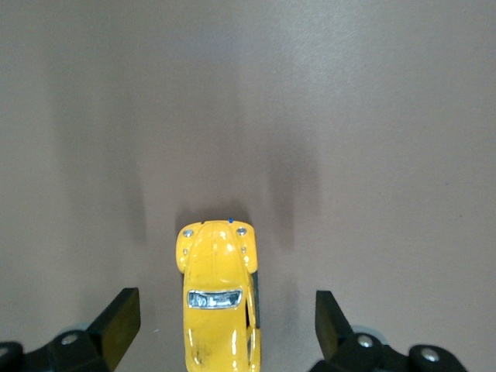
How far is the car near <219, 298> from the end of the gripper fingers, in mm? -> approximately 6 mm
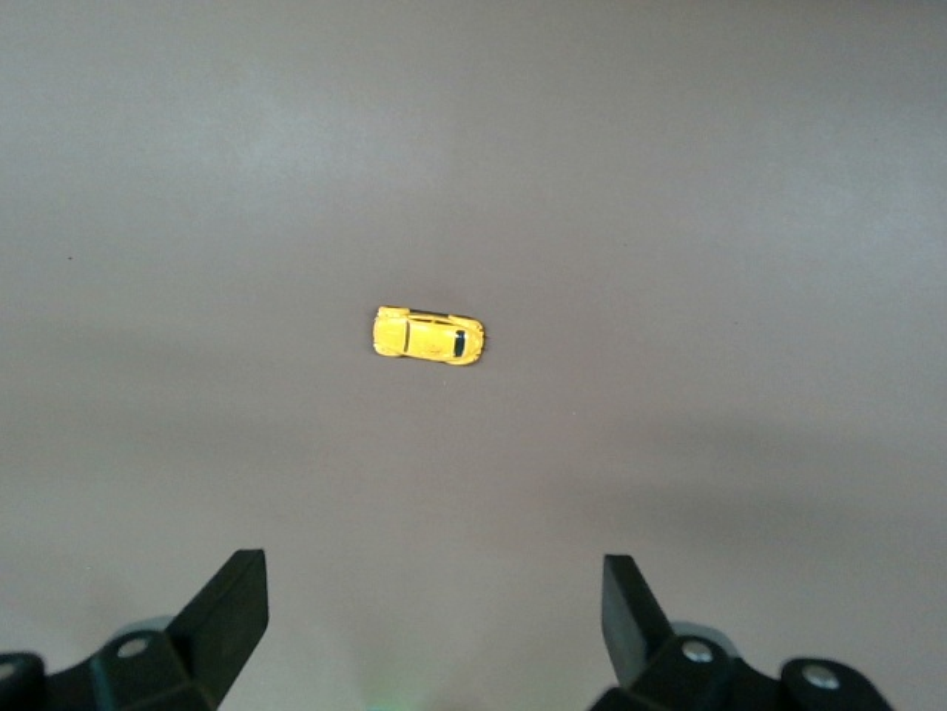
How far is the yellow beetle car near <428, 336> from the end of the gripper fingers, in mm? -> approximately 384 mm
